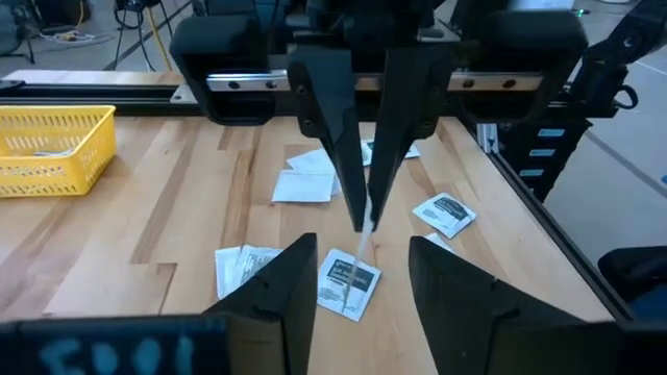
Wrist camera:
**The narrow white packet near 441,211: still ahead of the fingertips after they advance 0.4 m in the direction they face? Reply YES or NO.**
NO

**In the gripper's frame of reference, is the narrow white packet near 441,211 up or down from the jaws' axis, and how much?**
0.088 m down

